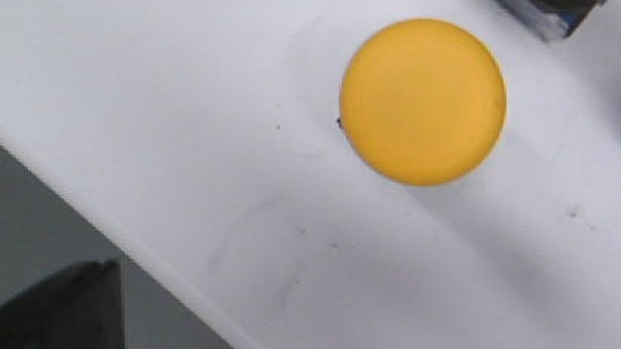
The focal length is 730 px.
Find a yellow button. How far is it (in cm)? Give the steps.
Location: (424, 86)
Opposite edges: (340, 102), (504, 102)
Apparent size = 504 - 340 = 164 px
Actual size ~ 3.7 cm
Distance from the camera = focal length * actual size / apparent size = 730 * 3.7 / 164 = 16.5 cm
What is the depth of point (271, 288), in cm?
23.9
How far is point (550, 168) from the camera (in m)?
0.240
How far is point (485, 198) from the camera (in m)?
0.240
